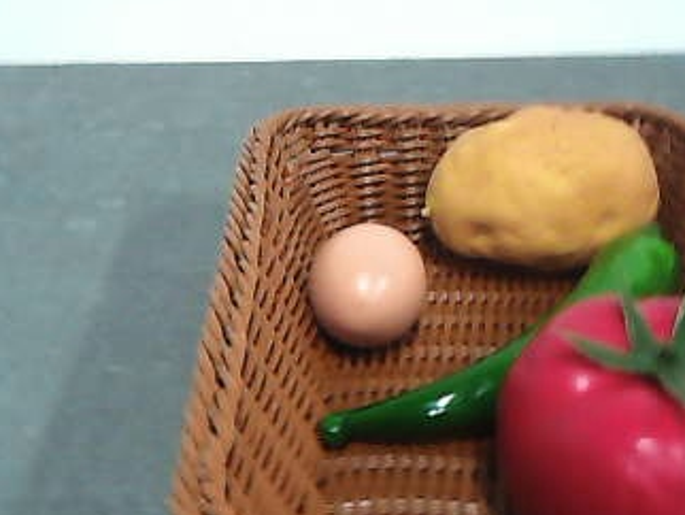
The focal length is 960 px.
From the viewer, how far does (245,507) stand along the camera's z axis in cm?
22.9

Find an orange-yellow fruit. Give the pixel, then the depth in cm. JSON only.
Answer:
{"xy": [543, 179], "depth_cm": 37.9}

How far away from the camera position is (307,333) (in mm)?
347

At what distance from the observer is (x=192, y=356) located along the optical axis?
1.232 ft

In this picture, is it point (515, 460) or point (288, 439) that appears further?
point (288, 439)

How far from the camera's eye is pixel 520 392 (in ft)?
0.829

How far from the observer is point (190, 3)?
0.703 m

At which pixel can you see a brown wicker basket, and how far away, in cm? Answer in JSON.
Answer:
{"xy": [241, 379], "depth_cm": 26.0}

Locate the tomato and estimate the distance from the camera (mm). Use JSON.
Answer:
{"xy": [673, 435], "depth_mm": 223}

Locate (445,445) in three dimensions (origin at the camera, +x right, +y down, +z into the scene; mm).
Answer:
(34, 62, 314)

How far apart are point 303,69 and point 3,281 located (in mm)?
346

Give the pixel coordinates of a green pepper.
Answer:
(496, 379)

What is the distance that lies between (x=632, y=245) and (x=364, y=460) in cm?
13.9

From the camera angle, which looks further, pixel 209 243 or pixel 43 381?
pixel 209 243

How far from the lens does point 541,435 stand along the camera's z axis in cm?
24.2

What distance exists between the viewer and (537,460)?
0.795 feet

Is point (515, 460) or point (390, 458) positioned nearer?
point (515, 460)

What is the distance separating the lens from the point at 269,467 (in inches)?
10.27

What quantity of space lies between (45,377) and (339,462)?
128 mm

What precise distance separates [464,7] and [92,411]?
482mm

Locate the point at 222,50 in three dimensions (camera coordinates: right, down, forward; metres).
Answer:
(-0.088, -0.150, 0.720)

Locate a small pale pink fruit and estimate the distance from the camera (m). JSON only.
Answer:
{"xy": [366, 281], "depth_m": 0.341}
